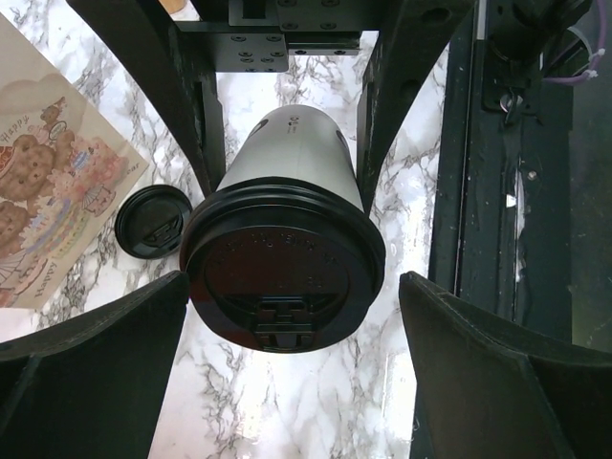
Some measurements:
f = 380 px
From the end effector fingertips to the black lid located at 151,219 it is 347 millimetres.
